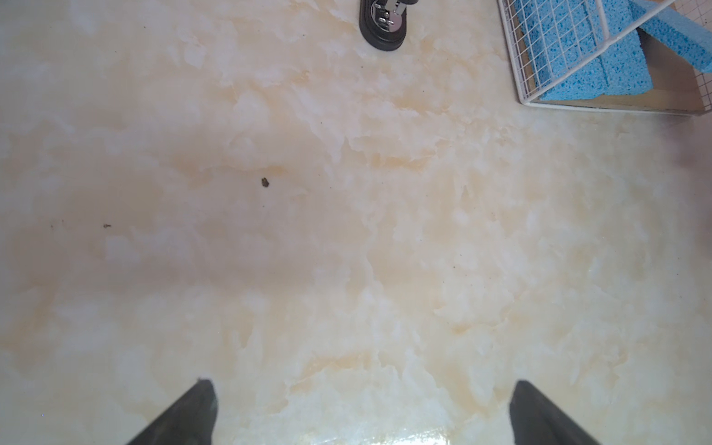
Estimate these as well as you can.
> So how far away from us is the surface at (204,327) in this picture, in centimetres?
Close to 19.1cm.
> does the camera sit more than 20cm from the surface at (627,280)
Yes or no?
Yes
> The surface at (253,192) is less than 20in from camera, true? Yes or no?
Yes
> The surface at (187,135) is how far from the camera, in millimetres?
It's 207mm away.
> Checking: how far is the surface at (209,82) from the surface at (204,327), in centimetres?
approx 15.4cm
